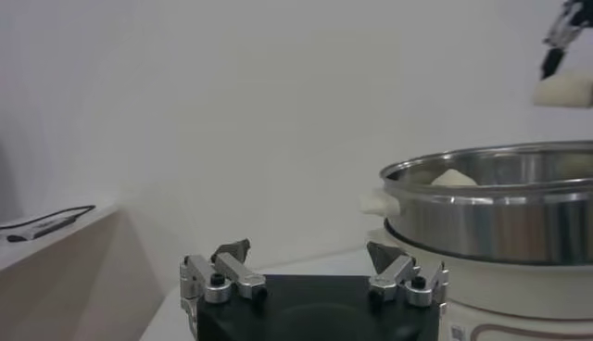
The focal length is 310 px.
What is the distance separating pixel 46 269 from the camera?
66.5 cm

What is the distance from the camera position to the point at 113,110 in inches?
24.64

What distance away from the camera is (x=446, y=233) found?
312 millimetres

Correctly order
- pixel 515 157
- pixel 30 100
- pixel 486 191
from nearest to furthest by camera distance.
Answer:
pixel 486 191 < pixel 515 157 < pixel 30 100

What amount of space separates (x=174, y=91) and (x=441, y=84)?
0.571m

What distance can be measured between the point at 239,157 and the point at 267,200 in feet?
0.370

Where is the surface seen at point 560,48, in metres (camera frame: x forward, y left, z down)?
(0.413, -0.358, -0.168)

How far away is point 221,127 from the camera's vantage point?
2.117ft

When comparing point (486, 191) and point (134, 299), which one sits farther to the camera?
point (134, 299)

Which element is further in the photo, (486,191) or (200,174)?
(200,174)

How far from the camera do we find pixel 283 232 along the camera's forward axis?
0.687 metres

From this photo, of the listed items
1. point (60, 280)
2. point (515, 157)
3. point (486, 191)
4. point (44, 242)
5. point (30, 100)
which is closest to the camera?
point (486, 191)

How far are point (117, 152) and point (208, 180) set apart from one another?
0.197 m

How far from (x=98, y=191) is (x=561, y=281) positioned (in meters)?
0.764

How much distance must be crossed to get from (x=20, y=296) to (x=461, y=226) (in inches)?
34.98

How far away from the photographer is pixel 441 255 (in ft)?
1.042

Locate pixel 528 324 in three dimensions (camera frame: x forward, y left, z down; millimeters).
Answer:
(285, -218, 144)

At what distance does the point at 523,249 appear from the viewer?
0.273 meters

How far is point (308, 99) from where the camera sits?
0.649m

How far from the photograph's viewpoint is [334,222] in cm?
69.1

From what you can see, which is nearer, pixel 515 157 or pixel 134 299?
pixel 515 157

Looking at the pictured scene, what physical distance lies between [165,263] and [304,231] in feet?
1.054

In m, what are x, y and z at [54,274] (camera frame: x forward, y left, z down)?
(0.668, 0.540, 0.228)
